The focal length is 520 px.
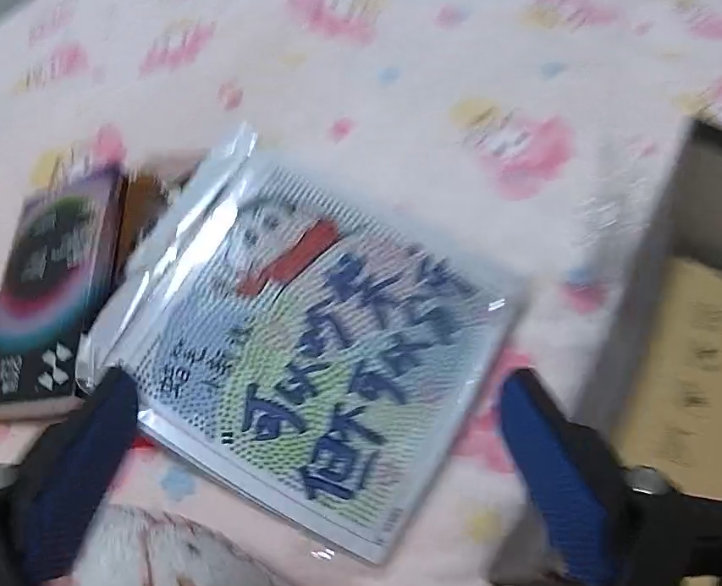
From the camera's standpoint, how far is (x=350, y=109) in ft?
1.237

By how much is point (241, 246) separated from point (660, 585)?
25.1cm

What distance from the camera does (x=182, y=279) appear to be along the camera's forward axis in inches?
10.43

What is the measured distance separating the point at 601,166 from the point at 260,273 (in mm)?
243

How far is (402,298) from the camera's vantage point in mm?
265

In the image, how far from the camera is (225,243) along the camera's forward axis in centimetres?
27.5

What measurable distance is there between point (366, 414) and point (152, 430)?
0.104m

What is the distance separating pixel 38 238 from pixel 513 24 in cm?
43.9

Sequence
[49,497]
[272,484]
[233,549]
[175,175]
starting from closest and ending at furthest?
[49,497] < [233,549] < [272,484] < [175,175]

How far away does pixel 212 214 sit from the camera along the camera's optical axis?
0.285 meters

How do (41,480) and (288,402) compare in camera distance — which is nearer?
(41,480)

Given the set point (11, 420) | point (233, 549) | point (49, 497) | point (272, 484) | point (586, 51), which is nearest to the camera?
point (49, 497)

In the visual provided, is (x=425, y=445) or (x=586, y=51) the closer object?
(x=425, y=445)

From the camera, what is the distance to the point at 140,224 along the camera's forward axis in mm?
328

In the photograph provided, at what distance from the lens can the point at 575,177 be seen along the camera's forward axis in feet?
1.085

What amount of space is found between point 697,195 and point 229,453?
0.286m

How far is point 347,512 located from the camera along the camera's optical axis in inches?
9.23

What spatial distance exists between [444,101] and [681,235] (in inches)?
7.95

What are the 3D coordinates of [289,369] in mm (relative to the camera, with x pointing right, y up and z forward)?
(-34, -37, 249)

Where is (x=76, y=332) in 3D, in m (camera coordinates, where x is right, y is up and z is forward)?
(-0.164, -0.027, 0.273)

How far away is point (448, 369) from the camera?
256mm

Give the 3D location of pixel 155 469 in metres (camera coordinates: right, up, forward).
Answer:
(-0.107, -0.097, 0.254)

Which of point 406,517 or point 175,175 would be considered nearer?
point 406,517
